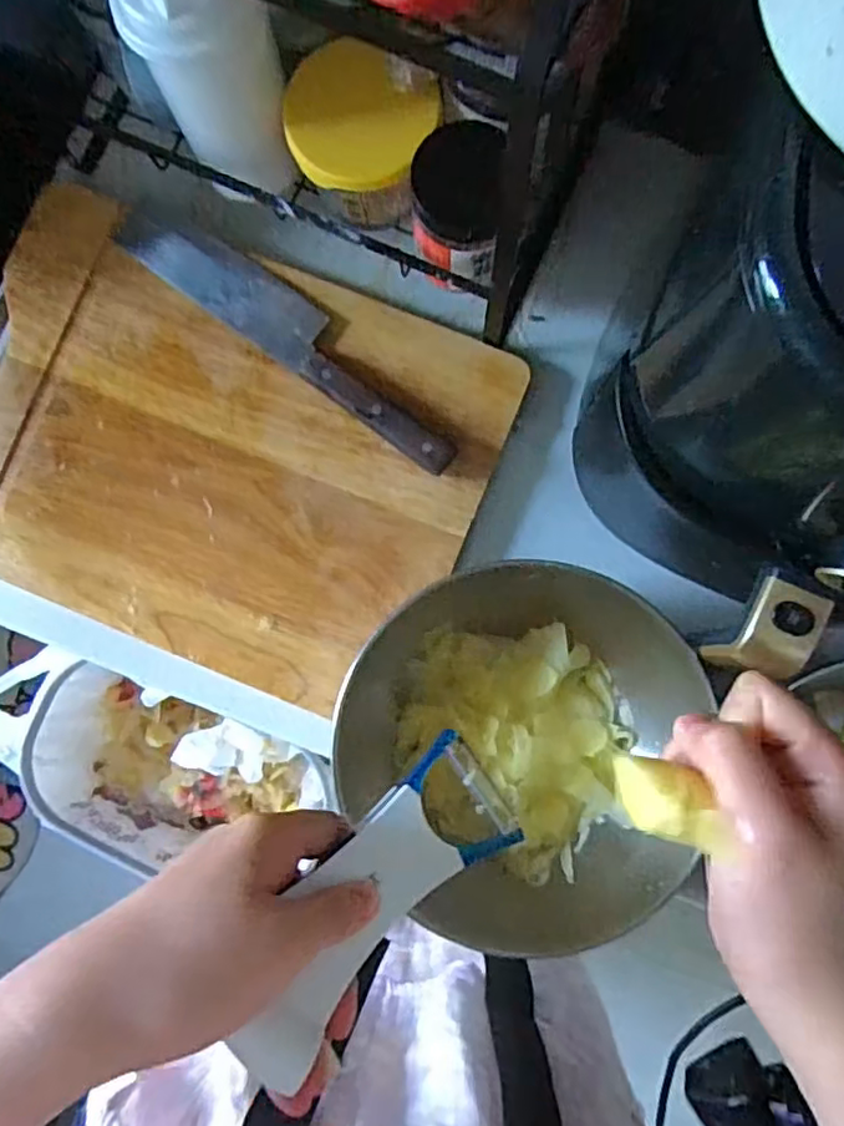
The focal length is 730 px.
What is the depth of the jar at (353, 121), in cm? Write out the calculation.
Edges: (384, 51), (328, 209)
Physical size ≈ 10.6 cm
Apparent size = sqrt((384 - 328)^2 + (209 - 51)^2) = 168 px
Depth = focal length * physical size / apparent size = 730 * 10.6 / 168 = 46.1 cm
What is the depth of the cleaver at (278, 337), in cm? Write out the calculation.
Edges: (124, 214), (455, 455)
Physical size ≈ 28.3 cm
Apparent size = sqrt((455 - 124)^2 + (455 - 214)^2) = 409 px
Depth = focal length * physical size / apparent size = 730 * 28.3 / 409 = 50.5 cm
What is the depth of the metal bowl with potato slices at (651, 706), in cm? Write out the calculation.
Edges: (522, 561), (522, 958)
Physical size ≈ 26.5 cm
Apparent size = 958 - 561 = 397 px
Depth = focal length * physical size / apparent size = 730 * 26.5 / 397 = 48.7 cm
